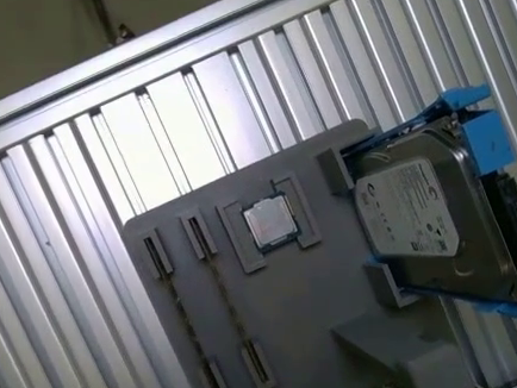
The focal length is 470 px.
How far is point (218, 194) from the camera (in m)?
0.362
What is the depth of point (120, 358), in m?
0.376
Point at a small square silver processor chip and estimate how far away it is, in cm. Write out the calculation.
Position in the image: (269, 219)
Edge pixels: (262, 200), (279, 243)
Span in the image = √((279 − 262)² + (243 − 200)²) = 46 px
True span ≈ 3.5 cm
Distance = focal length × true span ÷ span in the image = 470 × 3.5 ÷ 46 = 35.8 cm
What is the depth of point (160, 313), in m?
0.370
